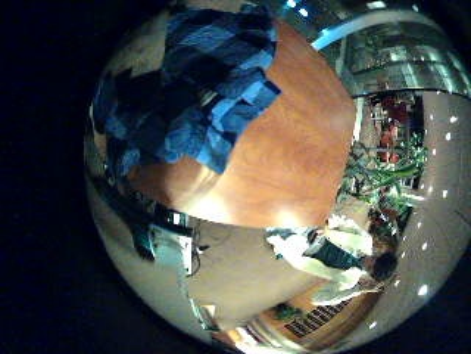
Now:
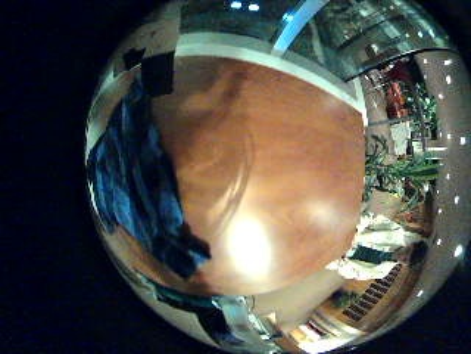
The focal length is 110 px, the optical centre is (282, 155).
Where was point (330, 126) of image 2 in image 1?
[334, 94]
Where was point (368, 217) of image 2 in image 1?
[340, 218]
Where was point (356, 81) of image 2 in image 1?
[360, 102]
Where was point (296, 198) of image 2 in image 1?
[303, 114]
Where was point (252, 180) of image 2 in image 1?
[283, 80]
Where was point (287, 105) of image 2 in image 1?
[314, 65]
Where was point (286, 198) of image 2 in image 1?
[297, 108]
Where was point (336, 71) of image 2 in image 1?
[346, 86]
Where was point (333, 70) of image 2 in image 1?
[344, 84]
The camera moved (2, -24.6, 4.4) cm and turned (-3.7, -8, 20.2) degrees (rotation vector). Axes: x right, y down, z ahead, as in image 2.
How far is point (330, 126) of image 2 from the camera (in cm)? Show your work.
In image 1: (334, 94)
Lens distortion: too large to triangulate
Depth ≈ 28.6 cm
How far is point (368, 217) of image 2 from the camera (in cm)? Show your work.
In image 1: (340, 218)
Lens distortion: too large to triangulate
Depth ≈ 67.1 cm
